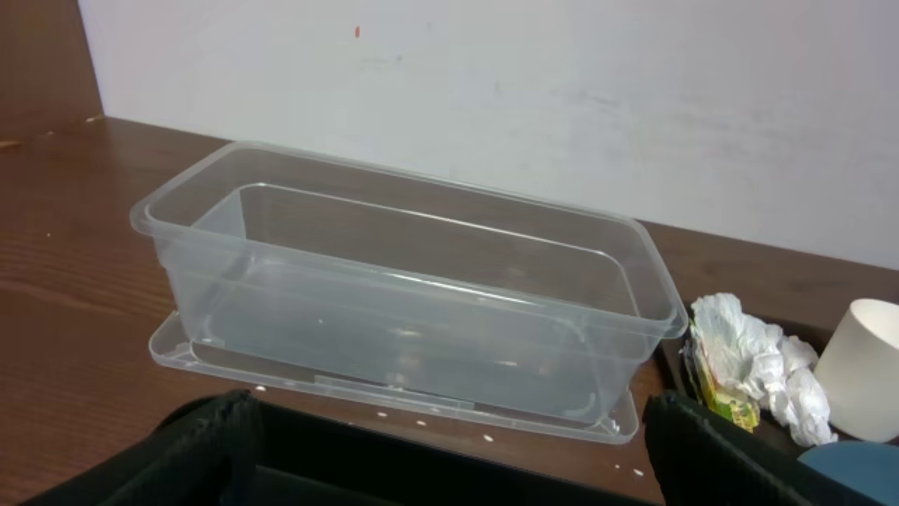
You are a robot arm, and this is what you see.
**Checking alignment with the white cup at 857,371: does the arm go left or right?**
Right.

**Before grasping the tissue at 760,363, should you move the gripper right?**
Yes.

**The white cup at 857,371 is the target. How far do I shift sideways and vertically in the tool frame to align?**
281 millimeters to the right, 138 millimeters down.

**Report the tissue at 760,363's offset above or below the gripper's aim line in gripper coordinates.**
150 millimeters down.

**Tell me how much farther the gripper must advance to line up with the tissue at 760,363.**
198 millimeters.

